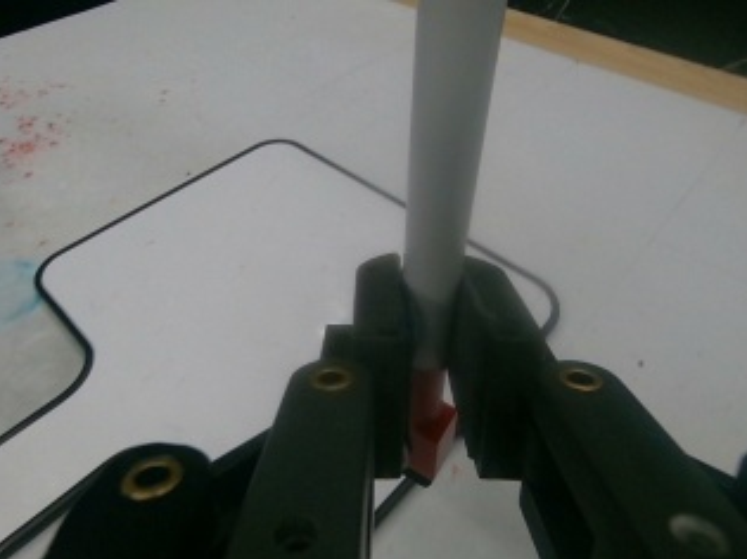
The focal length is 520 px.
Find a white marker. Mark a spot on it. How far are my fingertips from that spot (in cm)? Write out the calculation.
Where the fingertips would meet: pixel (424, 313), depth ≈ 11.2 cm
White marker: pixel (458, 24), depth ≈ 6.3 cm
Ahead = object depth − fingertip depth = 6.3 − 11.2 = -4.9 cm
Right of the fingertips ≈ 0.1 cm
Down from the fingertips ≈ -3.9 cm
Distance = √(ahead² + right² + down²) = √((-4.9)² + 0.1² + (-3.9)²) = 6.3 cm
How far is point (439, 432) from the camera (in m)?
0.110
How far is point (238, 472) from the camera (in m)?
0.067
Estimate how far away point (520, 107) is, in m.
0.345
